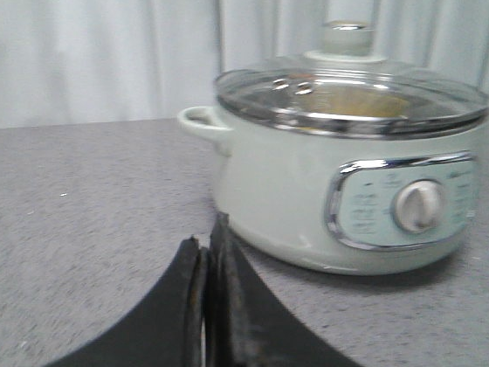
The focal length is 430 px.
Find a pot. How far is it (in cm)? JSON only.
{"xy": [347, 148], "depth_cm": 29.9}
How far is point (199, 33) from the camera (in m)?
0.73
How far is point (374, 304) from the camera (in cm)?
33.4
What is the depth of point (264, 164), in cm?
33.6
